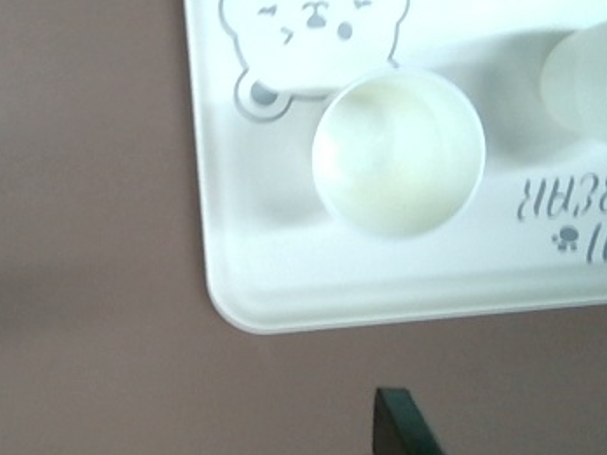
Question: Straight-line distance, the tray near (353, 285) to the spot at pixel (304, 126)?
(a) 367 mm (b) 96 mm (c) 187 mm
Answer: b

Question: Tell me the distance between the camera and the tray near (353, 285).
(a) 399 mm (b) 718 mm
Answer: a

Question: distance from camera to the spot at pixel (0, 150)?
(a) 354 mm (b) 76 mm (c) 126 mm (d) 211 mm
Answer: a

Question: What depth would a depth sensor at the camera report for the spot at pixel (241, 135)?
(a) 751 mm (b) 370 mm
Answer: b

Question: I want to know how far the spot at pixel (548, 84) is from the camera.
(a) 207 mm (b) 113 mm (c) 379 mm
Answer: c

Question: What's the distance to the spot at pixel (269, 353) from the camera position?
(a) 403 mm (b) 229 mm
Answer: a

